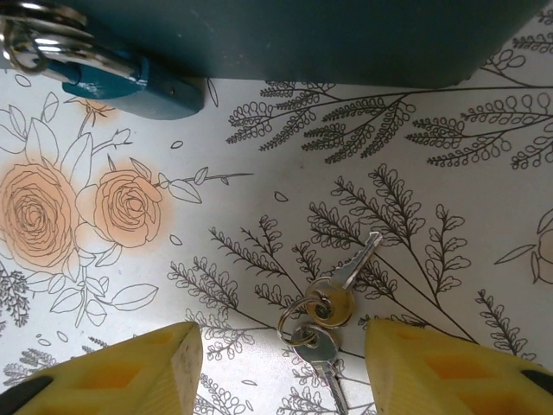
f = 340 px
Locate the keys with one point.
327,309

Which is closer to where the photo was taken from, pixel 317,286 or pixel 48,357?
Pixel 317,286

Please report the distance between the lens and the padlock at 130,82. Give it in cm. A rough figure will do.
About 8 cm

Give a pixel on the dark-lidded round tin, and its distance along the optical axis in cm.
This image doesn't seem to have a dark-lidded round tin in it.

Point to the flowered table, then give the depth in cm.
260,199, 10 cm

